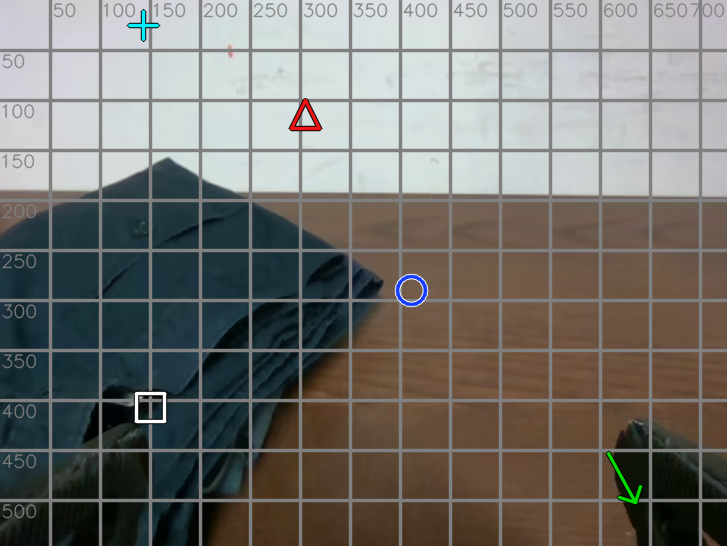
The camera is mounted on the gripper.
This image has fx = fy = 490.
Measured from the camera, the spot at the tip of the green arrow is 8.7 cm away.
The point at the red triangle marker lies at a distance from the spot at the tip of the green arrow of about 54.0 cm.
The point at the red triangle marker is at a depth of 56.5 cm.
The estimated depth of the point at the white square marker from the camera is 24.0 cm.
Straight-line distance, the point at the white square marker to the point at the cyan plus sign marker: 45.8 cm.
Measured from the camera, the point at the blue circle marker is 43.0 cm away.
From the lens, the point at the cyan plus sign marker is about 53.1 cm away.
